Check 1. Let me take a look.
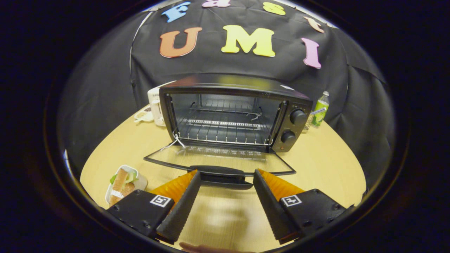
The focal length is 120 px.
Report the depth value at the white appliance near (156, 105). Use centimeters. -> 30.6
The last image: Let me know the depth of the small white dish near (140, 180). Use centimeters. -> 16.4
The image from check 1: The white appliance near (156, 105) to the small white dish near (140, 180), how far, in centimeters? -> 25.8
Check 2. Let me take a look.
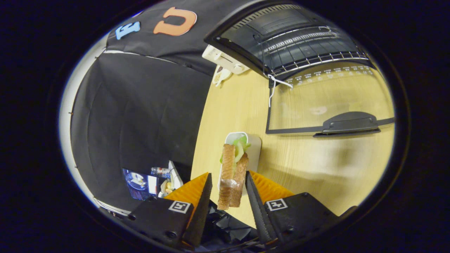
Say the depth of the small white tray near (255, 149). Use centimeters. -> 20.1
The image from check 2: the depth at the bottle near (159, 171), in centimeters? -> 67.6
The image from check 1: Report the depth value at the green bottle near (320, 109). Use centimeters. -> 29.8
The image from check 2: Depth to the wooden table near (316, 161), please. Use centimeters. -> 12.4
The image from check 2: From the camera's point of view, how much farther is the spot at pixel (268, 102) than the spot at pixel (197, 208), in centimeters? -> 14.4
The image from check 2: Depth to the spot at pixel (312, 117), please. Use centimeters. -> 14.2
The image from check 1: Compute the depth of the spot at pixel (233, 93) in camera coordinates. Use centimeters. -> 18.9
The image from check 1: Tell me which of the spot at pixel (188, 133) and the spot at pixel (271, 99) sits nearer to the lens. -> spot at pixel (271, 99)
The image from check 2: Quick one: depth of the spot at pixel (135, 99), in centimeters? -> 57.9
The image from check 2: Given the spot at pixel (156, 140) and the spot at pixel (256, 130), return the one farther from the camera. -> spot at pixel (156, 140)
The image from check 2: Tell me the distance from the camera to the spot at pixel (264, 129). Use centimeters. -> 21.8
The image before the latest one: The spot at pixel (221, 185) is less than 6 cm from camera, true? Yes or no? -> no
